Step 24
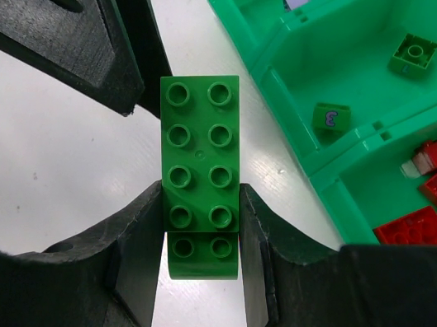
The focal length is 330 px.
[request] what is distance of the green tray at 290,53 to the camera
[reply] 29.5 cm
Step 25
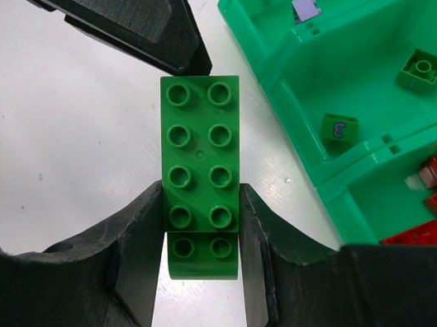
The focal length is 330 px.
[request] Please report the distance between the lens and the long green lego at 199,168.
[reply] 12.9 cm
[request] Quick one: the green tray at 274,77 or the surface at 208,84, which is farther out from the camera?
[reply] The green tray at 274,77
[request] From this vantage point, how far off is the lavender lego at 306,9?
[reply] 33.5 cm
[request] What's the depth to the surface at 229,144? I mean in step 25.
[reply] 12.6 cm
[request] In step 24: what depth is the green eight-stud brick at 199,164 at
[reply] 13.3 cm
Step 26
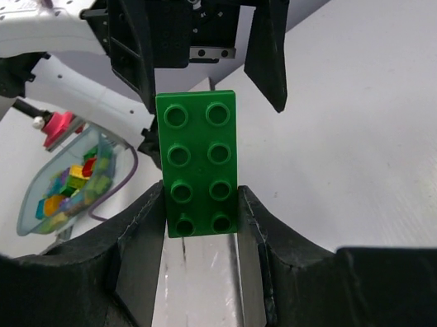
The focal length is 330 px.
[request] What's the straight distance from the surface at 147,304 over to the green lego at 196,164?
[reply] 5.4 cm
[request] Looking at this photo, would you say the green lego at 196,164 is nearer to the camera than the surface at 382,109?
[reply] Yes
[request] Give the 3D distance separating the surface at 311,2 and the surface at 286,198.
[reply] 49.2 cm
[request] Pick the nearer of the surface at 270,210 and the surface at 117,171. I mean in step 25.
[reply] The surface at 270,210
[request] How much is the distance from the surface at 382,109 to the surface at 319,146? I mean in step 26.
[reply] 9.9 cm
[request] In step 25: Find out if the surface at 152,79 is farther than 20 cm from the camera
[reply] Yes
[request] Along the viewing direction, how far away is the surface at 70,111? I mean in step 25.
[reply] 40.3 cm
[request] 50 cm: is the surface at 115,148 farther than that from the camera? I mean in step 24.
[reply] No
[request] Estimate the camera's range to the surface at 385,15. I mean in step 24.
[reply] 30.3 cm
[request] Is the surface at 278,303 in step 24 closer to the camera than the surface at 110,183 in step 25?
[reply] Yes
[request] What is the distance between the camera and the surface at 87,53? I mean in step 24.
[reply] 9.5 cm
